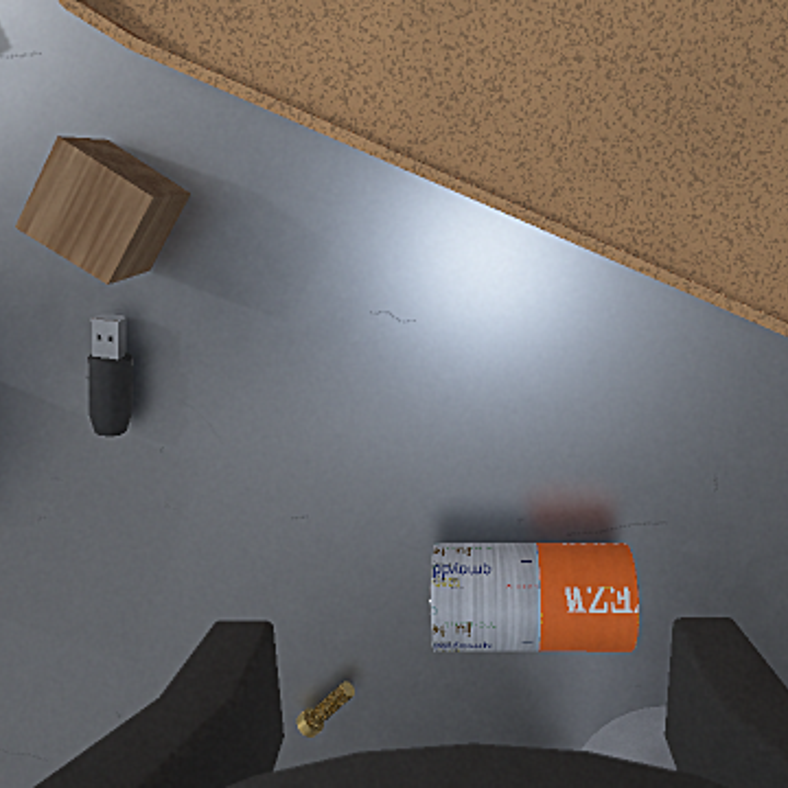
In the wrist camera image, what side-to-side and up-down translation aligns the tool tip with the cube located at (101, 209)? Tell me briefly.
Adjust 9.6 cm to the left and 6.7 cm up.

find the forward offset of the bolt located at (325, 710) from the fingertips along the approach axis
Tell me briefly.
Approximately 12.0 cm.

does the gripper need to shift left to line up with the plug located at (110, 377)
yes

